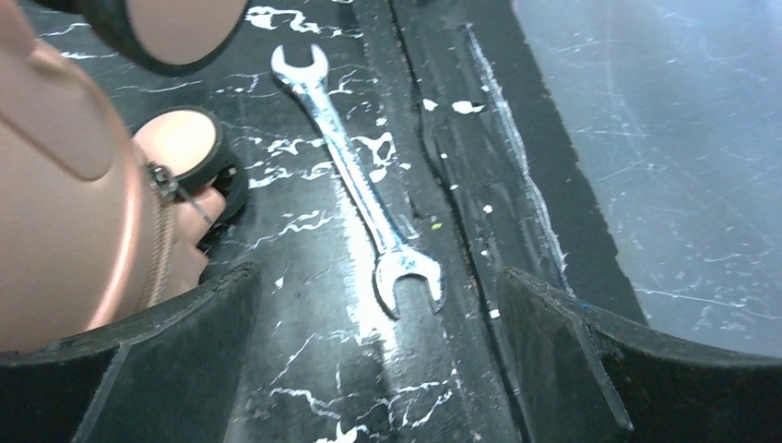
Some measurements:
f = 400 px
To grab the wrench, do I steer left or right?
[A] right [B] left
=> [A] right
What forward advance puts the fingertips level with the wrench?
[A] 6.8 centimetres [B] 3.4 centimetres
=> [A] 6.8 centimetres
